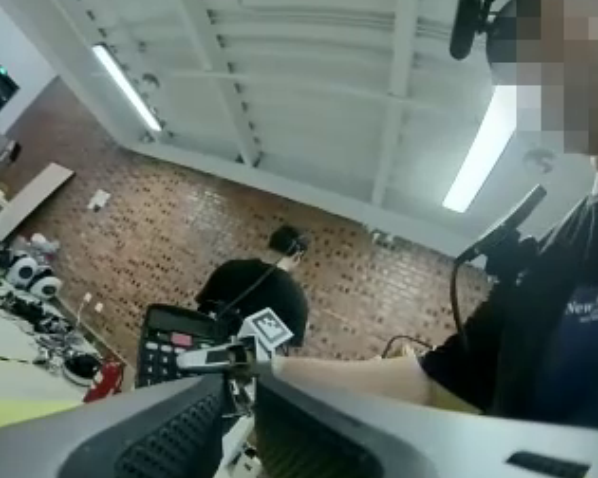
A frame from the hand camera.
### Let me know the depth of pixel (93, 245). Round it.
It's about 121 in away.

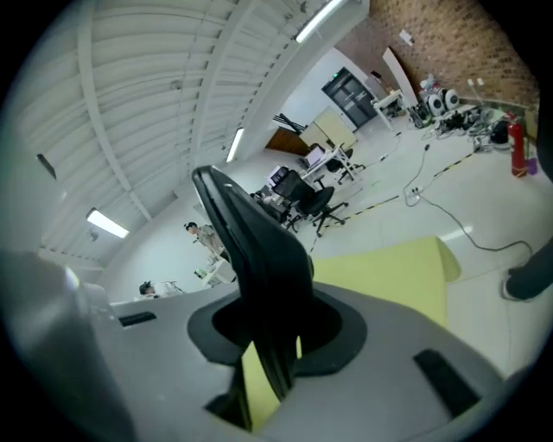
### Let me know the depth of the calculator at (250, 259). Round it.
It's about 3 in away.

